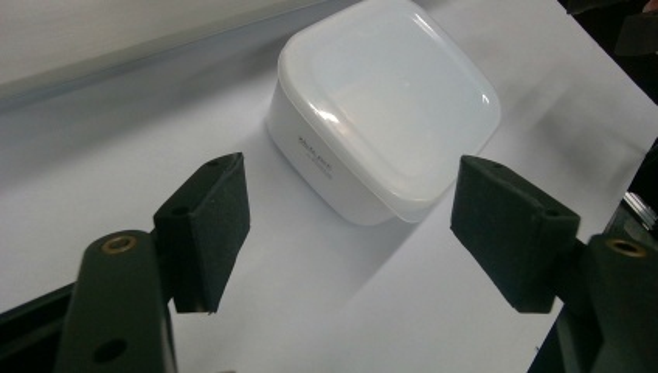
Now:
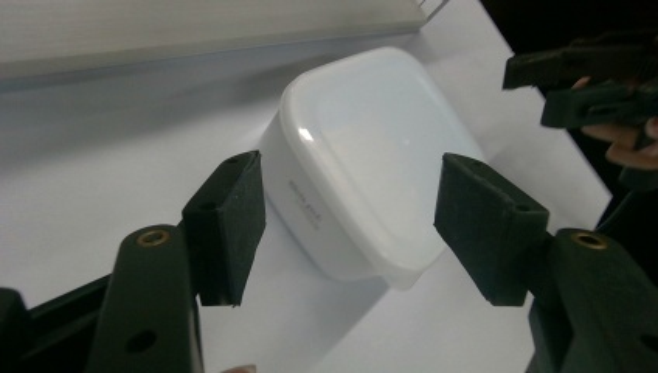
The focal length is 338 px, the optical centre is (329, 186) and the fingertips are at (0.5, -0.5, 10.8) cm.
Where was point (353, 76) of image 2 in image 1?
[347, 31]
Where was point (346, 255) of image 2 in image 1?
[361, 198]
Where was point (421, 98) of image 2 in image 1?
[420, 40]
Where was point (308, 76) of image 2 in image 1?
[301, 39]
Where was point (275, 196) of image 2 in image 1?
[286, 150]
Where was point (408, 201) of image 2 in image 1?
[417, 139]
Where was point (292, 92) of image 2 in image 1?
[287, 54]
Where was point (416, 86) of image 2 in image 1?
[414, 28]
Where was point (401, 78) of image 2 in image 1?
[396, 23]
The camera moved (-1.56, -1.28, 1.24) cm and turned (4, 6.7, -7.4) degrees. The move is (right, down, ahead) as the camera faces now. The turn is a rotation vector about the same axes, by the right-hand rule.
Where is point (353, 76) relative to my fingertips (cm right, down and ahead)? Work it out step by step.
Same point in image 1: (347, 31)
Lens distortion: small
Corrected for the turn = (347, 31) rotated by (-4, -6.7, 7.4) degrees = (325, 60)
Disparity in x = 325 - 353 = -28 px
Pixels from centre = 325 - 329 = -4 px
Depth = (focal length · move right - pixels from centre · move ahead) / disparity = (338 · (-1.56) - (-4) · 1.24) / (-28) = (-527.28 - (-4.96)) / (-28) = -522.32 / (-28) = 18.7 cm
Right of the camera = (x - centre x) · depth / focal length = (353 - 329) · 18.7 / 338 = 1.3 cm
Down from the camera = (y - centre y) · depth / focal length = (76 - 186) · 18.7 / 338 = -6.1 cm
Offset = (right, down, depth) - fingertips = (1.3, -6.1, 18.7) - (0.5, -0.5, 10.8) = (0.8, -5.6, 7.9) cm
Between the fingers? no
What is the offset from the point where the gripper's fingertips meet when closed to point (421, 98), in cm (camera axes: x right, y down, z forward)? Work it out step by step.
Same point in image 1: (420, 40)
Lens distortion: small
Corrected for the turn = (420, 40) rotated by (-4, -6.7, 7.4) degrees = (393, 80)
Disparity in x = 393 - 421 = -28 px
Pixels from centre = 393 - 329 = 64 px
Depth = (focal length · move right - pixels from centre · move ahead) / disparity = (338 · (-1.56) - 64 · 1.24) / (-28) = (-527.28 - 79.36) / (-28) = -606.64 / (-28) = 21.7 cm
Right of the camera = (x - centre x) · depth / focal length = (421 - 329) · 21.7 / 338 = 5.9 cm
Down from the camera = (y - centre y) · depth / focal length = (98 - 186) · 21.7 / 338 = -5.6 cm
Offset = (right, down, depth) - fingertips = (5.9, -5.6, 21.7) - (0.5, -0.5, 10.8) = (5.4, -5.1, 10.9) cm
Between the fingers? no
